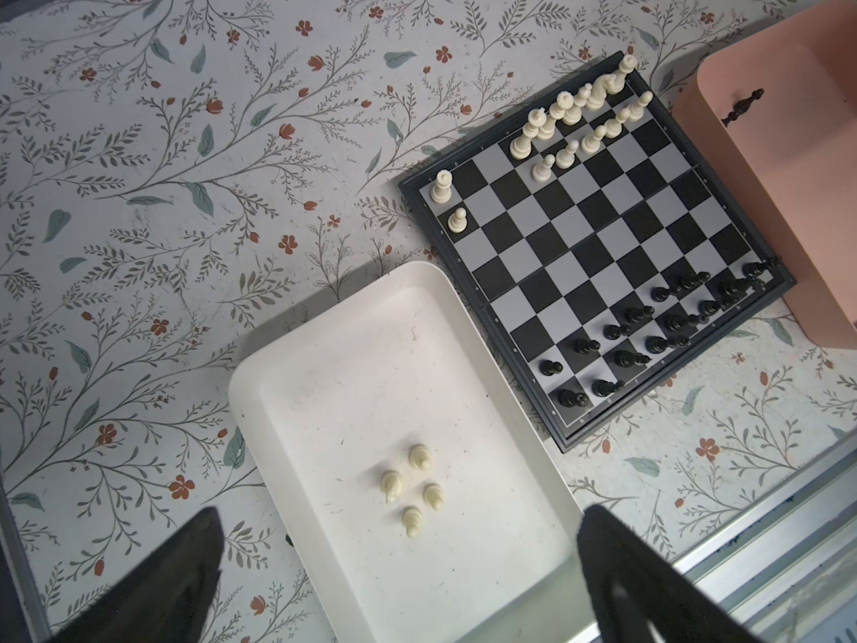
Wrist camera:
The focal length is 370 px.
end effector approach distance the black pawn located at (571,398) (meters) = 0.164
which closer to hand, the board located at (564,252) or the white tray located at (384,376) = white tray
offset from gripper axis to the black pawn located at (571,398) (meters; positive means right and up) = (+0.135, -0.090)
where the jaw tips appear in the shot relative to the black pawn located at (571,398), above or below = below
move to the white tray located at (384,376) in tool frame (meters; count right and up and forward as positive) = (-0.011, -0.090, +0.194)
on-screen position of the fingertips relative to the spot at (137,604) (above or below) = above
